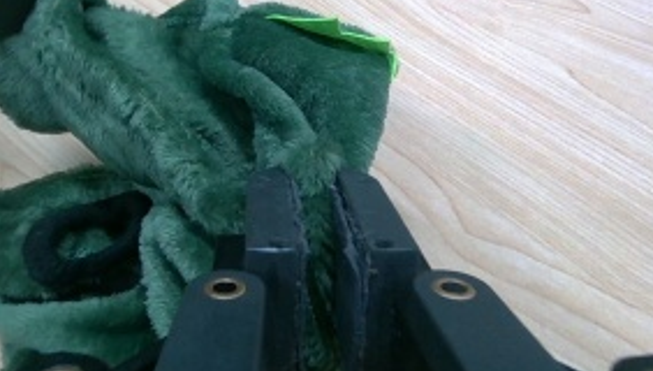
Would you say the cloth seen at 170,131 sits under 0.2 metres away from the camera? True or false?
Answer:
True
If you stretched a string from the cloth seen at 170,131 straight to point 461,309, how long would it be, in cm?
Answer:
About 8.1 centimetres
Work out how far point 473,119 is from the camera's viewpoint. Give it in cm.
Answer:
About 23.9 centimetres
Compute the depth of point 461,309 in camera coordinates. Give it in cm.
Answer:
About 6.7 centimetres
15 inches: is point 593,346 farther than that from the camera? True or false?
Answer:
False
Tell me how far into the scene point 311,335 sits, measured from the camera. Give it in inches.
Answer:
About 3.5 inches
